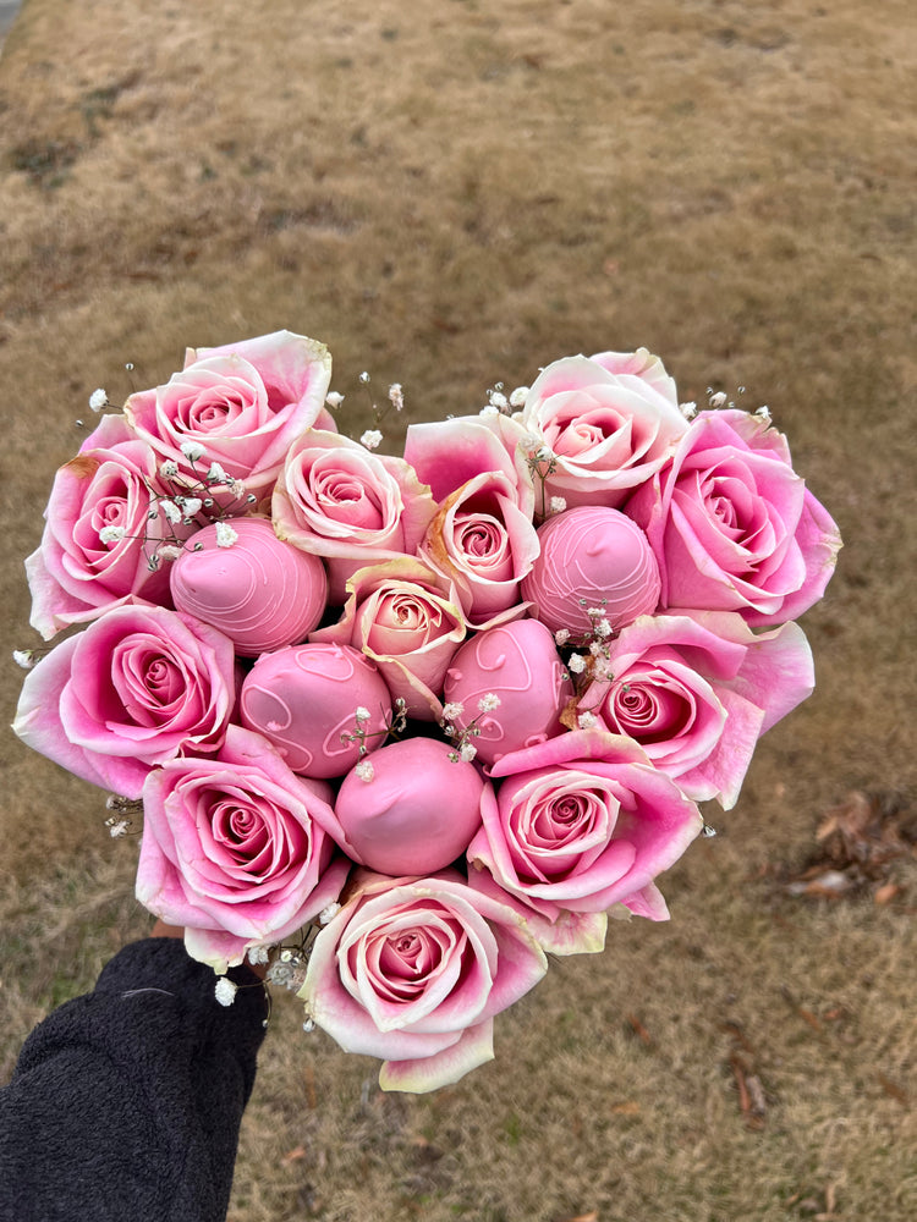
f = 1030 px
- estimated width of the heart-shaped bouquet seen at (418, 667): 24.3 cm
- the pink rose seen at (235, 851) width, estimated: 6.7 cm
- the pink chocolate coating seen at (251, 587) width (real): 4.6 cm
